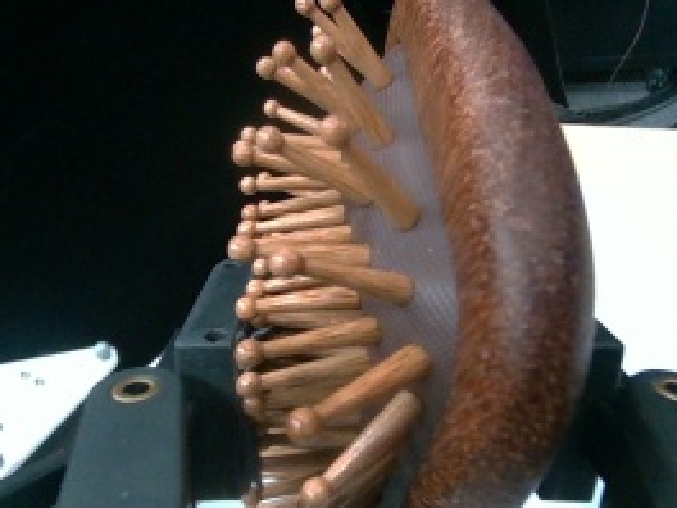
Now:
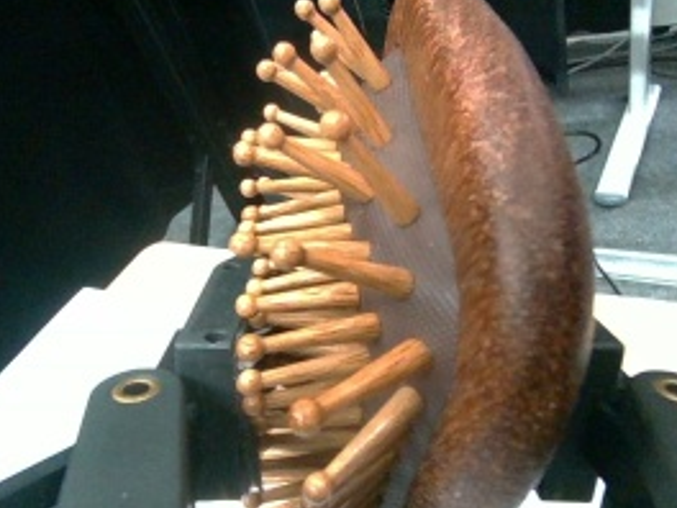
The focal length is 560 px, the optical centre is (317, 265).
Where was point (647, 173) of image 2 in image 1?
out of view
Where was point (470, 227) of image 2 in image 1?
on the gripper
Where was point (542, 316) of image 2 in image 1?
on the gripper
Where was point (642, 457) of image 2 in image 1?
on the gripper
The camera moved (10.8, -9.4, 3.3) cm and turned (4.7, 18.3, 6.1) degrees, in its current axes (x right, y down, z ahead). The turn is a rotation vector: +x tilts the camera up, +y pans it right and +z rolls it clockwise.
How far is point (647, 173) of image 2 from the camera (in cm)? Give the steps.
In image 1: out of view, so can't triangulate
Estimated depth ≈ 132.8 cm
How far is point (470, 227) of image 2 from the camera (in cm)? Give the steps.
In image 1: it moves with the camera, so can't triangulate
Estimated depth ≈ 5.7 cm
